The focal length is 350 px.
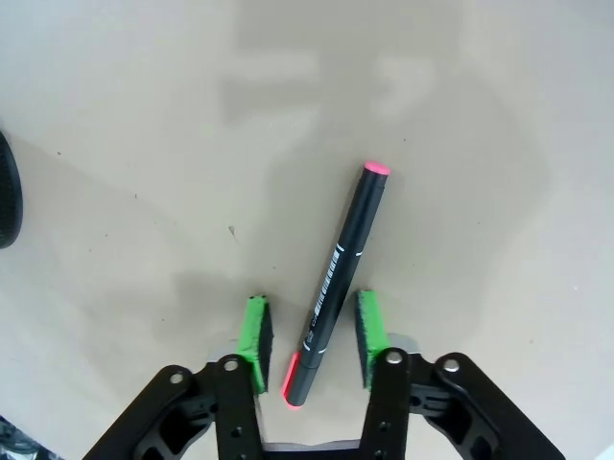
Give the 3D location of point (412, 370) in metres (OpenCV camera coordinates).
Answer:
(0.031, 0.040, 0.097)

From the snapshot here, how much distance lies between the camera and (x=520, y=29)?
0.315 feet

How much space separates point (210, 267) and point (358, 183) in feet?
0.23

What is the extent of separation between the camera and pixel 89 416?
8.33 inches

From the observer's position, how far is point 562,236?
0.13 meters

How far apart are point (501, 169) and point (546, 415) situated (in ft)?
0.67

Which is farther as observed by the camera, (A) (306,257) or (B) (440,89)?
(A) (306,257)

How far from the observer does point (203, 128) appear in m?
0.12

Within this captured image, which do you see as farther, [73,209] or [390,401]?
[73,209]

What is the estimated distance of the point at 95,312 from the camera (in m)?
0.16

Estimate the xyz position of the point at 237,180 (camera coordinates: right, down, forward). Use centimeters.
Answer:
(-2.7, -2.2, 12.8)

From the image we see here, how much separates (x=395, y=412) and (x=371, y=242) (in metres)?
0.07

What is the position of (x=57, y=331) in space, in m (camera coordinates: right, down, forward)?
(-0.156, 0.057, 0.171)

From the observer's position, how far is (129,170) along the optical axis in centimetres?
12.7

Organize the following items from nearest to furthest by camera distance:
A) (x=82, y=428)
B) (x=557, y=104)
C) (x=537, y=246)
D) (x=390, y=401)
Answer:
(x=390, y=401)
(x=557, y=104)
(x=537, y=246)
(x=82, y=428)

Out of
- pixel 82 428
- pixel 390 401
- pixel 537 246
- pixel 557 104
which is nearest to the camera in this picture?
pixel 390 401

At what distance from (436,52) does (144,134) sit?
11.3cm

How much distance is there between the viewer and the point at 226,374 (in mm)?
96

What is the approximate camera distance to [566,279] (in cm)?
14.2

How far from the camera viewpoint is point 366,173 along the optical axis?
0.12m

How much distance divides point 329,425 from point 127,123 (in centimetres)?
19.3

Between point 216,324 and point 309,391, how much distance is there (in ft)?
0.19

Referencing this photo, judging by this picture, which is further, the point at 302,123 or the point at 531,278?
the point at 531,278
